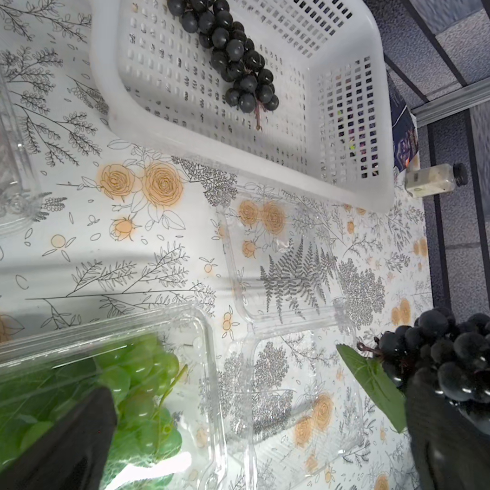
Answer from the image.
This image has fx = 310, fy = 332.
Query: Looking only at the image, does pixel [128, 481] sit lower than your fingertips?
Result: Yep.
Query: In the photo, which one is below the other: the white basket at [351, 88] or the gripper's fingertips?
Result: In the photo, the gripper's fingertips are below the white basket at [351, 88].
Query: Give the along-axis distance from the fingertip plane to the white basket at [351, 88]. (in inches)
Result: Close to 16 inches.
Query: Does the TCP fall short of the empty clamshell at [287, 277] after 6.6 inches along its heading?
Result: Yep
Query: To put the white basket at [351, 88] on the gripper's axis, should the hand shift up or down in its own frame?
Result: For pointing at the white basket at [351, 88], the required vertical shift in the tool frame is up.
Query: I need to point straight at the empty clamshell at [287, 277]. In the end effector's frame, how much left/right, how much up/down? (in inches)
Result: Go 2 inches to the right and 6 inches down.
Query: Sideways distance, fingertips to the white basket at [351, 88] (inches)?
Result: Best guess: 5 inches to the right.
